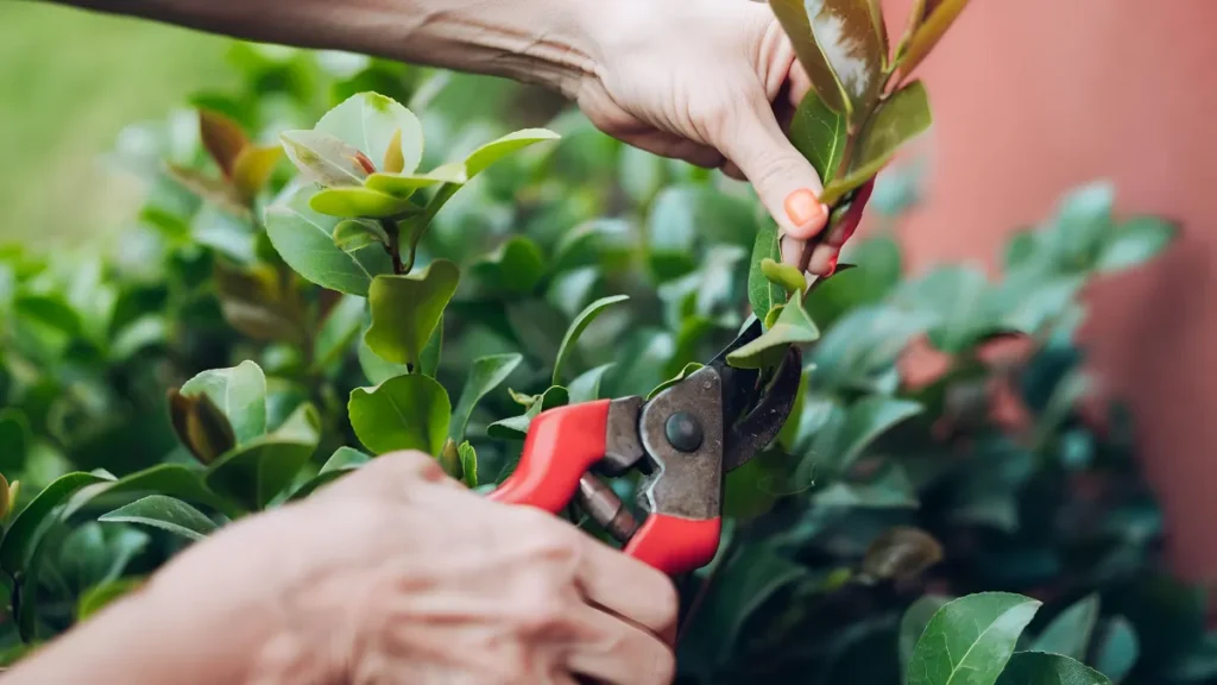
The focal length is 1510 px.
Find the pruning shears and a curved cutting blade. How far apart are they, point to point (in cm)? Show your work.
Pruning shears: at (660, 452), depth ≈ 49.0 cm
Curved cutting blade: at (762, 413), depth ≈ 50.4 cm
Gap in the image plane ≈ 3.7 cm
Depth gap = 50.4 − 49.0 = 1.4 cm
Total distance = √(gap in the image plane² + depth gap²) = √(3.7² + 1.4²) = 4.0 cm
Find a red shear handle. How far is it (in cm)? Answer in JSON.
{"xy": [556, 456], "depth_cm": 47.5}
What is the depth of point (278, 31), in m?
0.596
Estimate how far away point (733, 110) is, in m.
0.534
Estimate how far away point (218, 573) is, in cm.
41.4
